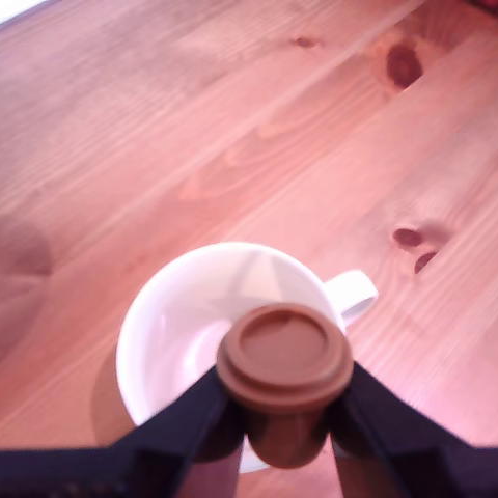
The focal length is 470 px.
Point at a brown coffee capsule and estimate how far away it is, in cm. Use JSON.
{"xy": [285, 362], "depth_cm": 9.9}
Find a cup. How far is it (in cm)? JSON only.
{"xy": [182, 313], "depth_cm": 20.1}
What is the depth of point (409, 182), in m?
0.292
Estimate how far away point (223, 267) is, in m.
0.184
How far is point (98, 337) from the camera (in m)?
0.241
